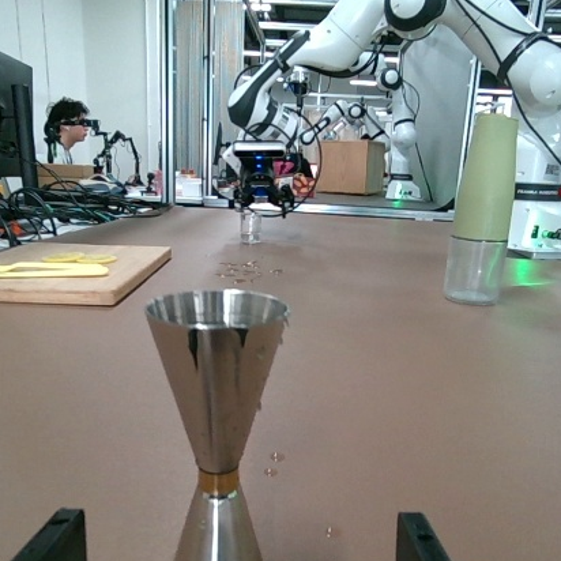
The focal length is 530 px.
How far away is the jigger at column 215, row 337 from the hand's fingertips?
2.3 inches

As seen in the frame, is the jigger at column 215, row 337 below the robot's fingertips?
no

